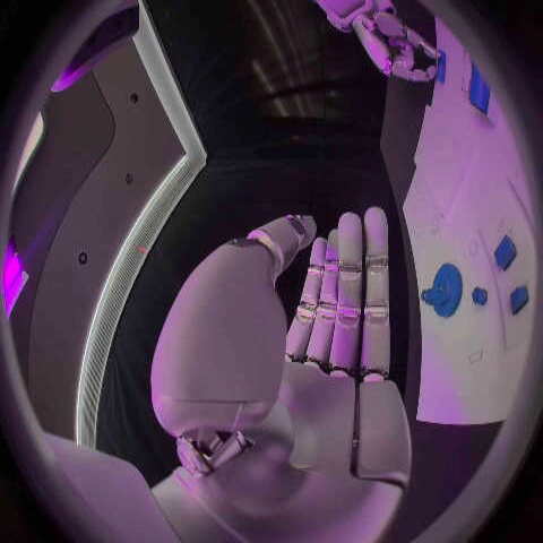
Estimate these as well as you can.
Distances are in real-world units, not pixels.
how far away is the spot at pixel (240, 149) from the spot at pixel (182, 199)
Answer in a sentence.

The vector from the spot at pixel (182, 199) to the spot at pixel (240, 149) has a length of 73 centimetres.

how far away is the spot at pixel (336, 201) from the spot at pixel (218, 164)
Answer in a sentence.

The vector from the spot at pixel (218, 164) to the spot at pixel (336, 201) has a length of 125 centimetres.

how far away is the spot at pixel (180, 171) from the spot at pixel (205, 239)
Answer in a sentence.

The vector from the spot at pixel (205, 239) to the spot at pixel (180, 171) has a length of 97 centimetres.

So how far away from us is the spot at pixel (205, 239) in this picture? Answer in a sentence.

The spot at pixel (205, 239) has a depth from the camera of 98 centimetres.

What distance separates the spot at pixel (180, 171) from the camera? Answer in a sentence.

The range from the camera to the spot at pixel (180, 171) is 136 centimetres.

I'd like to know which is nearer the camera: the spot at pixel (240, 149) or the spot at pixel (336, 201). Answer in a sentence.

Looking at the spot at pixel (240, 149) and the spot at pixel (336, 201), what sits nearer the lens is the spot at pixel (336, 201).

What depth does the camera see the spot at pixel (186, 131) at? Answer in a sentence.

The spot at pixel (186, 131) is at a depth of 130 centimetres.

